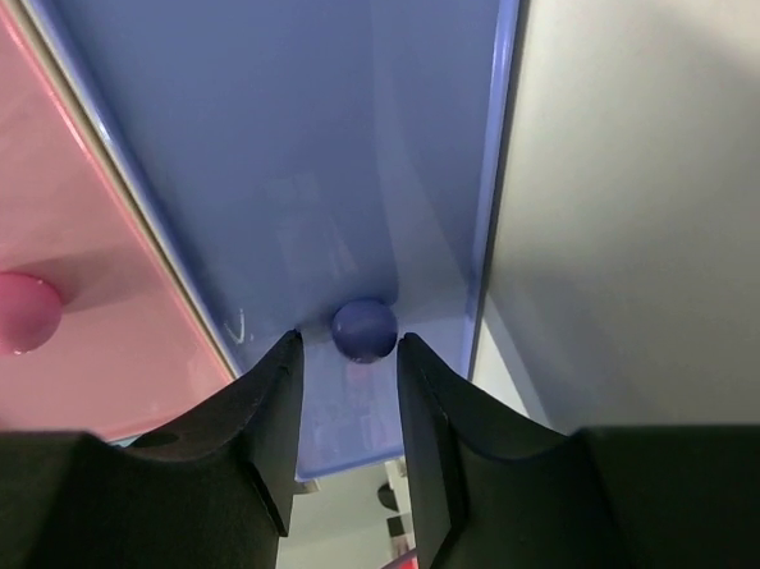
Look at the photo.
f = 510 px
Input: How far back from the lens is the pulled-out blue drawer near (297,109) in inches? Answer in a sentence.
Output: From the lens, the pulled-out blue drawer near (297,109) is about 3.8 inches away.
Input: L/R offset to the pink drawer near (33,205) from the tips in inches? Answer in a sentence.
Output: The lateral shift required before the jaws line up with the pink drawer near (33,205) is 2.5 inches to the left.
Input: left/right distance from the fingertips to the pulled-out blue drawer near (297,109)
Answer in inches. Answer in a sentence.
Output: The side offset from the fingertips to the pulled-out blue drawer near (297,109) works out to 0.4 inches to the left.
